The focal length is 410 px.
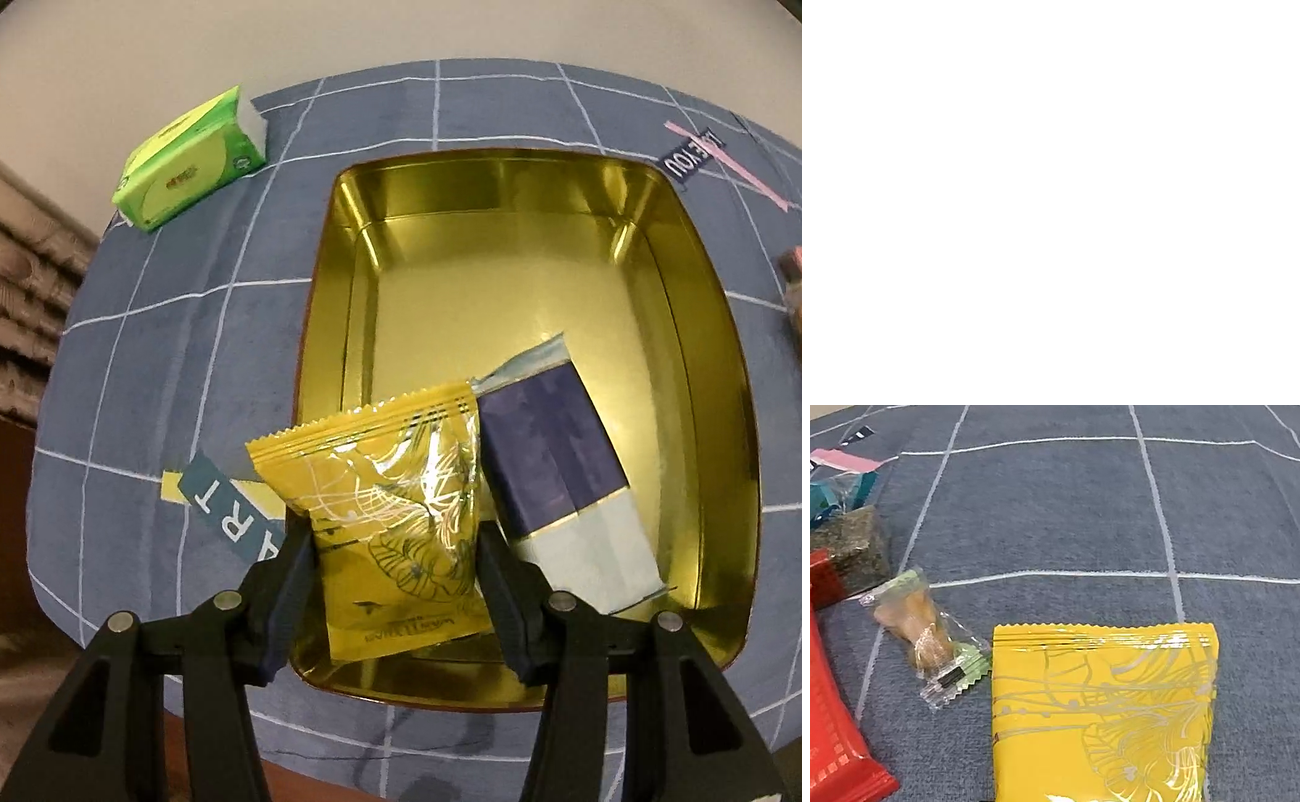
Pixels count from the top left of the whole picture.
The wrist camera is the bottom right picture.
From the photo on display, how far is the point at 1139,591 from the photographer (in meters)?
0.169

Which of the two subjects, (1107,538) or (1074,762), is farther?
(1107,538)

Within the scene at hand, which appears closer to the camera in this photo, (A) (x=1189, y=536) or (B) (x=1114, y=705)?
(B) (x=1114, y=705)

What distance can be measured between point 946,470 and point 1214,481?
16.0 centimetres

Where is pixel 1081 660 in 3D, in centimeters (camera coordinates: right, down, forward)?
(0.8, 1.7, 12.6)

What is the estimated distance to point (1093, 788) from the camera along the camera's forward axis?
3.90 inches

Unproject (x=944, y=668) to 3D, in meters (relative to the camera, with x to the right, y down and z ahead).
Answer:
(-0.040, 0.022, 0.144)

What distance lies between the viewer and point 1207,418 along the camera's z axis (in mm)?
278

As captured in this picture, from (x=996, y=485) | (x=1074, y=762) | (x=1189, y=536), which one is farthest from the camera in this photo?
(x=996, y=485)

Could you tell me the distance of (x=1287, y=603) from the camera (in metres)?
0.160

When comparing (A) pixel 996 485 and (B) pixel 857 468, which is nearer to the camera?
(A) pixel 996 485

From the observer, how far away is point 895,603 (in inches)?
6.41

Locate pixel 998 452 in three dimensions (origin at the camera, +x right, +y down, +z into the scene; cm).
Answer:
(-3.8, -10.0, 25.6)

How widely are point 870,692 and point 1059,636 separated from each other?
80 mm

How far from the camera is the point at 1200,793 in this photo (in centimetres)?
9.6

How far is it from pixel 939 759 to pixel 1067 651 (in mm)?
57

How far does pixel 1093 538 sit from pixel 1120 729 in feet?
0.346

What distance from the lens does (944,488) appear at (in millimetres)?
235

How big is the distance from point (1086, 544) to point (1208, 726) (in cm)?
10.7

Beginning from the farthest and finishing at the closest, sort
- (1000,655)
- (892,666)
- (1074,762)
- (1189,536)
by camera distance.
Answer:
(1189,536) > (892,666) > (1000,655) > (1074,762)

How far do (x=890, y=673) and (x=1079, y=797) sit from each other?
0.311ft

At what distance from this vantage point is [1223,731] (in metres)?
0.126

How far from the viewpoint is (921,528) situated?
0.697 feet
